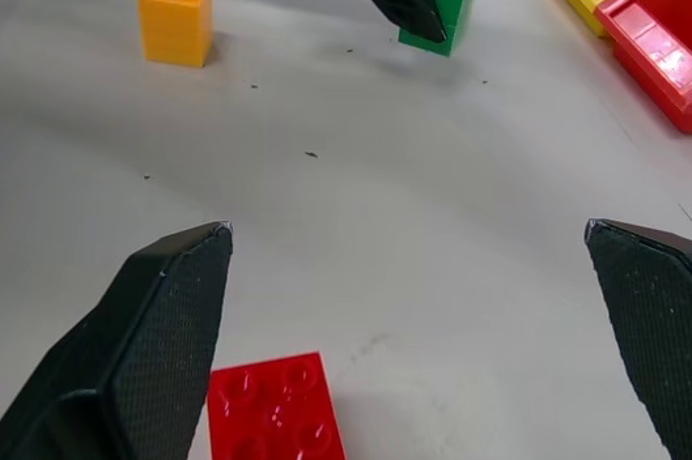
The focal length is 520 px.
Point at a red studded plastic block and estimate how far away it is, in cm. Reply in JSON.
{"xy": [276, 439], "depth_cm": 12.7}
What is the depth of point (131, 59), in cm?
27.0
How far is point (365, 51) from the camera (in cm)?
31.4
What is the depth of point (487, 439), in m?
0.169
